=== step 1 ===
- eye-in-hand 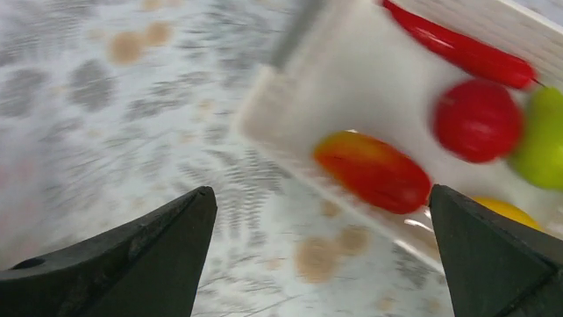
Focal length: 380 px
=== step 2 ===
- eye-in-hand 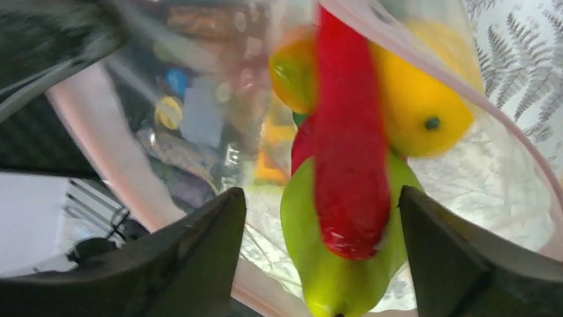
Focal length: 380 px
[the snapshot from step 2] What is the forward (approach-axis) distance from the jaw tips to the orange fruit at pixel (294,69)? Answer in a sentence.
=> The approach depth from the fingertips to the orange fruit at pixel (294,69) is about 59 mm.
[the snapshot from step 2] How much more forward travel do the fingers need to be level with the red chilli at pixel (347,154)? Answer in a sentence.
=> The remaining forward travel before the fingers are even with the red chilli at pixel (347,154) is 6 mm.
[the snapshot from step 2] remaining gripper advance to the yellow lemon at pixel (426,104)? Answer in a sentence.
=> Counting only the direction the gripper points, the yellow lemon at pixel (426,104) is ahead of the jaw tips by 33 mm.
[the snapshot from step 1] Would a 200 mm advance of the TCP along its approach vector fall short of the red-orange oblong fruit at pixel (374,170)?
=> No.
